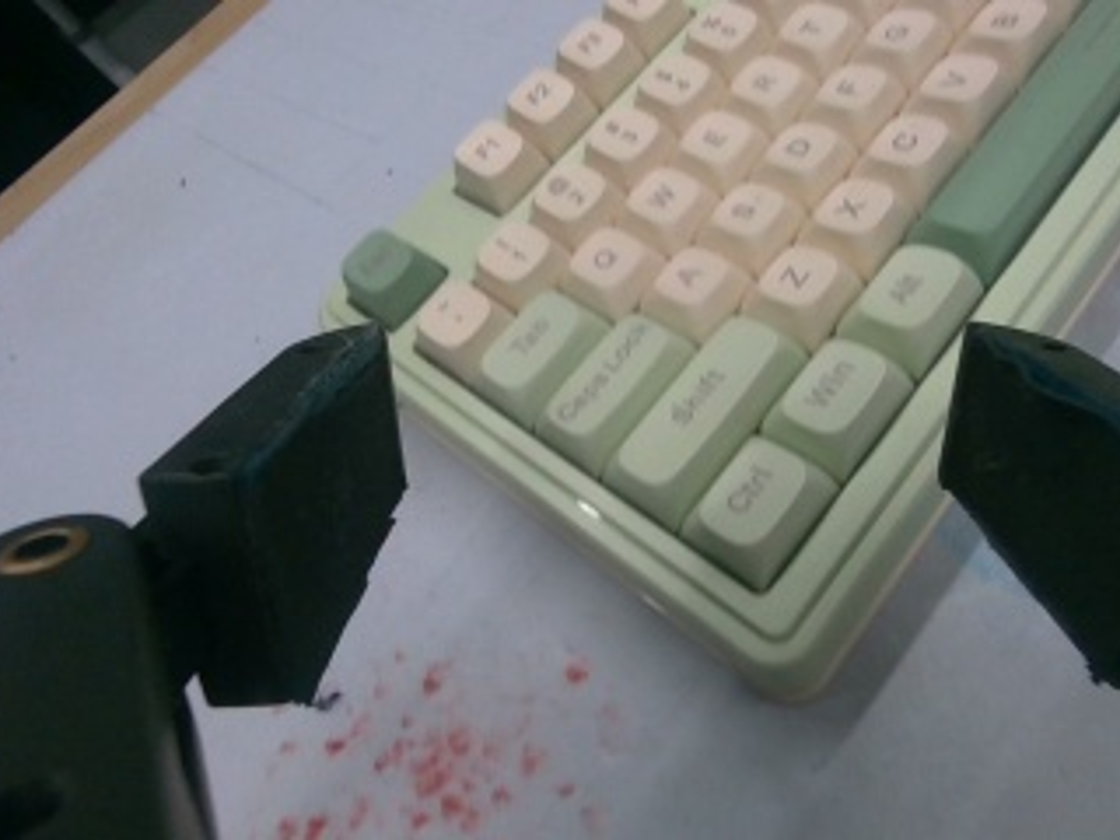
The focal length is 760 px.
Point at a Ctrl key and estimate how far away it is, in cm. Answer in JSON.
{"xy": [750, 523], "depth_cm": 12.2}
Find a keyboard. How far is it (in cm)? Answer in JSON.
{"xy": [778, 183], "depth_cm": 15.7}
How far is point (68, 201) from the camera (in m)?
0.32
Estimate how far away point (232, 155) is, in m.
0.30
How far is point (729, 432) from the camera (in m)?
0.13
